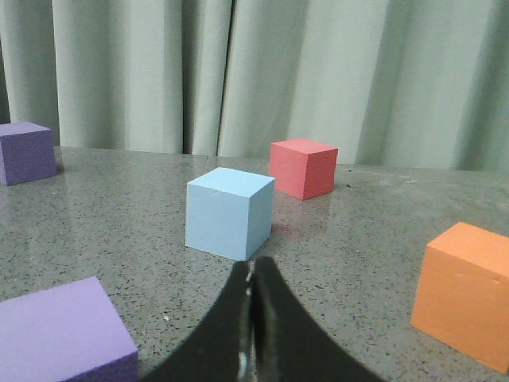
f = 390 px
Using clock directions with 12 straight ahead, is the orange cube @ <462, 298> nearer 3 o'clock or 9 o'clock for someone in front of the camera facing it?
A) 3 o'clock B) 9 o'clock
B
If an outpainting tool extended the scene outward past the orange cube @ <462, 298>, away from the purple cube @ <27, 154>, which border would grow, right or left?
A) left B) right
B
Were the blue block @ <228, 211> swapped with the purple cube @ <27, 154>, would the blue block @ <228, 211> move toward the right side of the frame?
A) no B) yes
A
